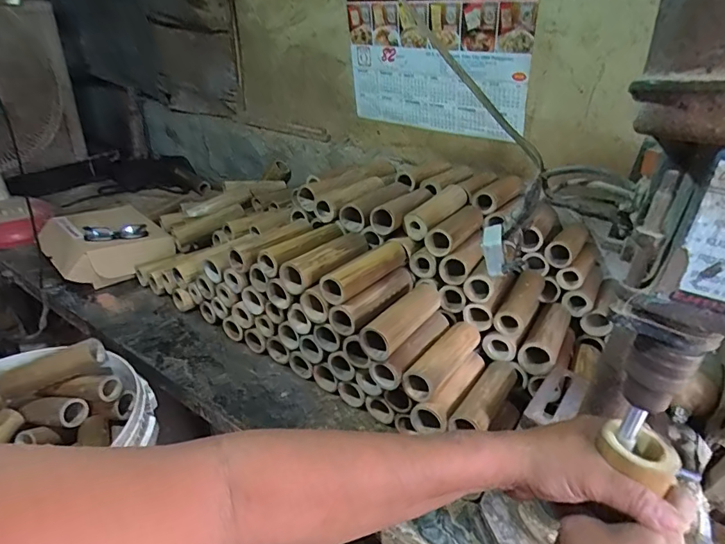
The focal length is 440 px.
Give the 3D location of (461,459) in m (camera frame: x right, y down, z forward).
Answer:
(0.081, 0.153, 0.359)

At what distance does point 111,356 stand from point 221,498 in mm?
680

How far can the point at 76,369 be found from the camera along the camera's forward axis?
84.1 centimetres

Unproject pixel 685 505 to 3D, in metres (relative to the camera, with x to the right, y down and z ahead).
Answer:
(0.240, 0.173, 0.327)

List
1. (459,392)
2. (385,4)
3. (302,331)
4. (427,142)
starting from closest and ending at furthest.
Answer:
(459,392) < (302,331) < (385,4) < (427,142)

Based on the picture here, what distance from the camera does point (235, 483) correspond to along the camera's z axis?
0.317 meters

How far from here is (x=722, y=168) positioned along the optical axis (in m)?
0.248

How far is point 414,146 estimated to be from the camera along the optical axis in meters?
1.178

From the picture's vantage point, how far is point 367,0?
1.001m

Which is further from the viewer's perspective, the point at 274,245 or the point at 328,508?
the point at 274,245

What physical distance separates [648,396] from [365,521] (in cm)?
23.2

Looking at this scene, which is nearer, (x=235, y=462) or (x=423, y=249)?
(x=235, y=462)

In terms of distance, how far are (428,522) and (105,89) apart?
78.30 inches

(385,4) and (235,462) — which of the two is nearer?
(235,462)

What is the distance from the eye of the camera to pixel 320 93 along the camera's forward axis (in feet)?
4.578

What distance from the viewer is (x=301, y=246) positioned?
793mm

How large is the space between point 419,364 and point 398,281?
173 mm

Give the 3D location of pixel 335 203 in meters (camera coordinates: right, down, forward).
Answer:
(-0.053, -0.137, 0.876)

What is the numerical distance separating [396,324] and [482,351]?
8.64 inches

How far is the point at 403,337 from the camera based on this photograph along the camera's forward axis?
2.242ft

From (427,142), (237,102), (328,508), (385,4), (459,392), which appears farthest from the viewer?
(237,102)

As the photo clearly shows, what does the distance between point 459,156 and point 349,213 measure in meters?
0.418

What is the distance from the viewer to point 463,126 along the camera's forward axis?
3.350ft
